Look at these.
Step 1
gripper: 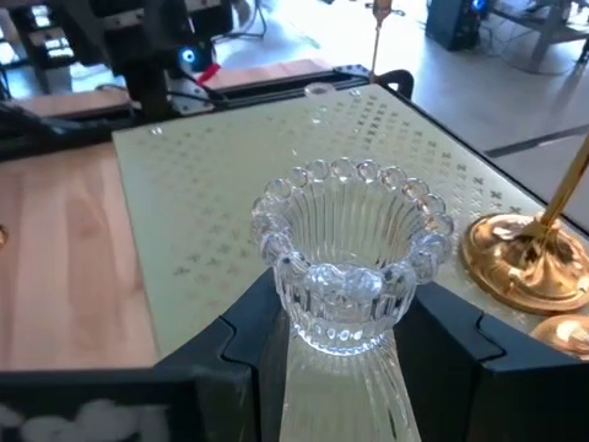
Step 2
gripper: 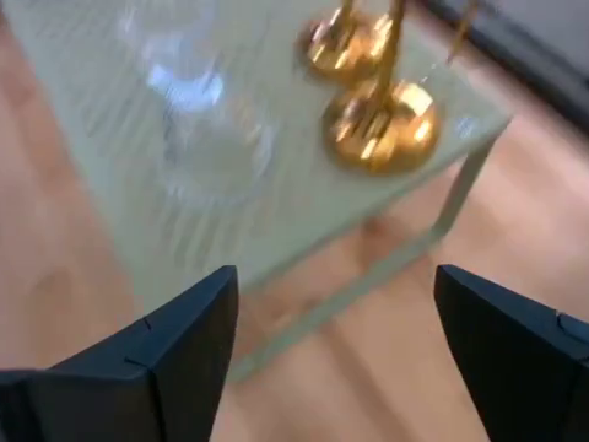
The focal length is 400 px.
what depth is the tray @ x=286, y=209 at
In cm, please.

21.4 cm

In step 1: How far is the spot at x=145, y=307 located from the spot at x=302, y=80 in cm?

53.3 cm

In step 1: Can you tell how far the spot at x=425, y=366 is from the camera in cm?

8.1 cm

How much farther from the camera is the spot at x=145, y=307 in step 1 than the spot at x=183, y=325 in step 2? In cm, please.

30.3 cm

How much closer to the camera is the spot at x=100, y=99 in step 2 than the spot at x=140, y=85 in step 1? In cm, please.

29.4 cm

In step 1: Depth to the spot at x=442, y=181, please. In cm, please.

26.7 cm

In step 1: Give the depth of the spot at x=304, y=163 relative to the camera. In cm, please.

27.7 cm

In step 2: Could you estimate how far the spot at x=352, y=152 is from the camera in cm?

21.8 cm

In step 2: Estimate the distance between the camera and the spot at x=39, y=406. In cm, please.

3.7 cm

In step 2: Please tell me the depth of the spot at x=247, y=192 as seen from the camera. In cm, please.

22.0 cm

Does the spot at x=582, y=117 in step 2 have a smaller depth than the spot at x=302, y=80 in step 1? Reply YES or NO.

YES

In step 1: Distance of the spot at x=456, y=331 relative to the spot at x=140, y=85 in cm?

57.8 cm

